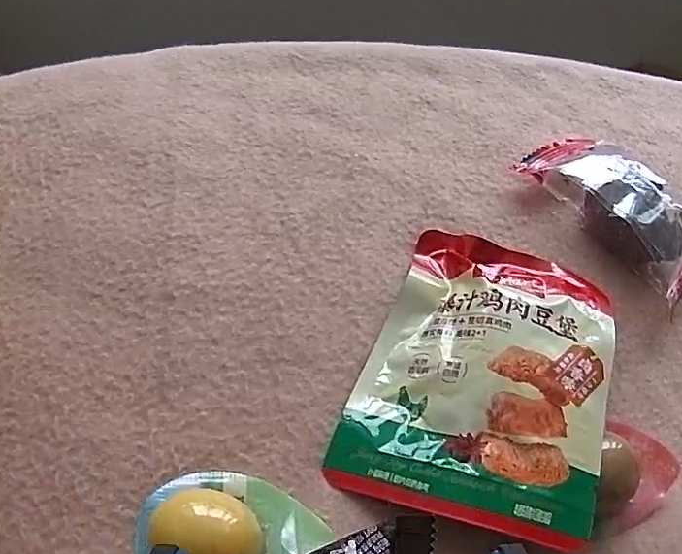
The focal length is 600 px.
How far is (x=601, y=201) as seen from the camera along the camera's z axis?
0.683 feet

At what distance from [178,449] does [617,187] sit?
0.179m

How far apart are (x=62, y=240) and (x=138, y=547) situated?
108 mm

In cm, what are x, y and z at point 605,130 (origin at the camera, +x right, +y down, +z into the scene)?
(12.9, -7.8, 27.1)

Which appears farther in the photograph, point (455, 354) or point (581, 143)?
point (581, 143)

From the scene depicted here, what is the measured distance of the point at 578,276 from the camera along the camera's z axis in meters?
0.198

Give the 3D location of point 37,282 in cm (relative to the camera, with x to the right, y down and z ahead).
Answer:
(-9.9, -0.2, 17.9)

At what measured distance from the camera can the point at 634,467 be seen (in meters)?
0.154

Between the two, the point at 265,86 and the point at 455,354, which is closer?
the point at 455,354

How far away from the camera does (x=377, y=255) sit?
201mm

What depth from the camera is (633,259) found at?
208 mm

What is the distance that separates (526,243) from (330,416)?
10.2 centimetres

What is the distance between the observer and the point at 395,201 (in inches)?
8.53

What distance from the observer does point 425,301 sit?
19.0 cm

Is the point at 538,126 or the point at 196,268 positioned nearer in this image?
the point at 196,268

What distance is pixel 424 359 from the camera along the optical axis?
0.565 ft

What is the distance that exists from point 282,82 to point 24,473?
184mm

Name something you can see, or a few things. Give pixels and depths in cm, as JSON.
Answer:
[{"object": "green-and-red printed pouch", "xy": [477, 388], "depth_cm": 16.0}, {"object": "tabletop", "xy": [254, 223], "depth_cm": 20.2}]
